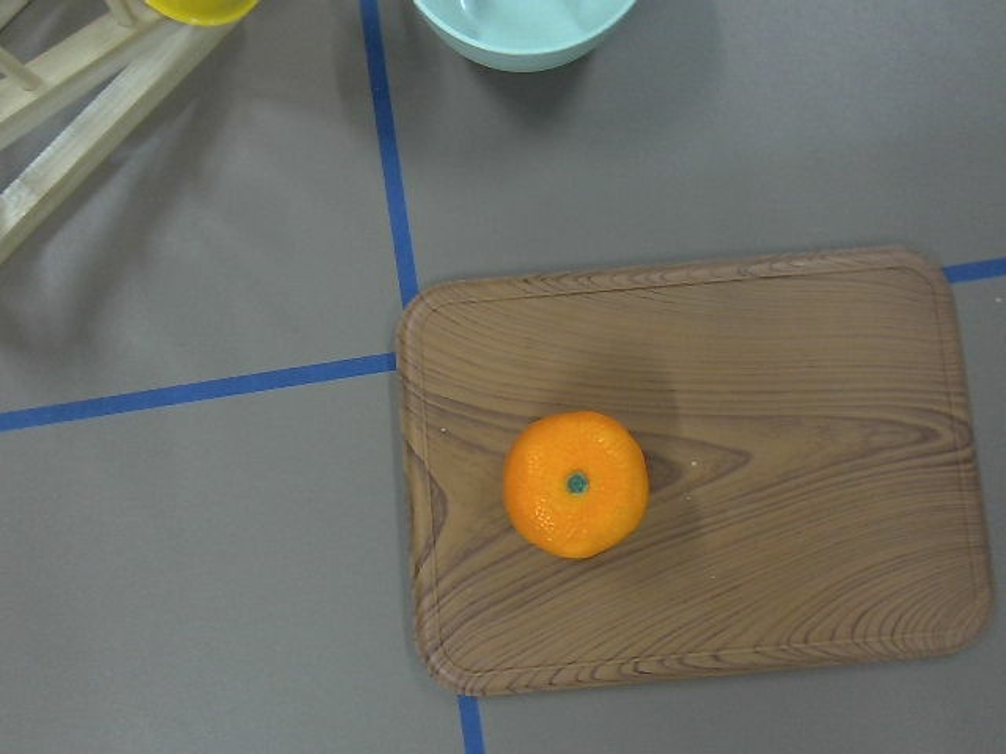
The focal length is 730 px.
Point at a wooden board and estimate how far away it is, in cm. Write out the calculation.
Location: (788, 388)
Edge pixels: (409, 493), (971, 447)
Apparent size = √((971 - 409)² + (493 - 447)²) = 564 px
Actual size ≈ 30.2 cm
Depth = focal length · actual size / apparent size = 730 · 30.2 / 564 = 39.1 cm
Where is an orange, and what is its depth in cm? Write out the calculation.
Location: (574, 472)
Edge pixels: (503, 484), (648, 484)
Apparent size = 648 - 503 = 145 px
Actual size ≈ 6.7 cm
Depth = focal length · actual size / apparent size = 730 · 6.7 / 145 = 33.7 cm
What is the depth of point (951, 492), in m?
0.39
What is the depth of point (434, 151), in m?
0.42
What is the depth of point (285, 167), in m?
0.41
